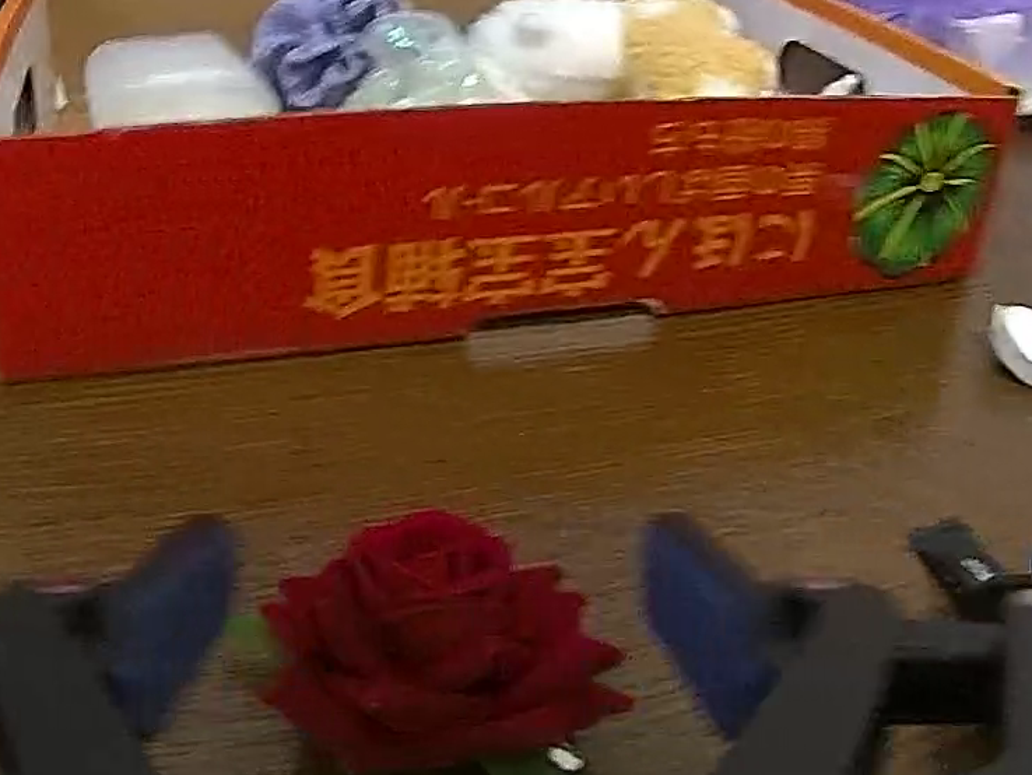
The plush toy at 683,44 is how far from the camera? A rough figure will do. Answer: 16 inches
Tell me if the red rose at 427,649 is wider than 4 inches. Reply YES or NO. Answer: NO
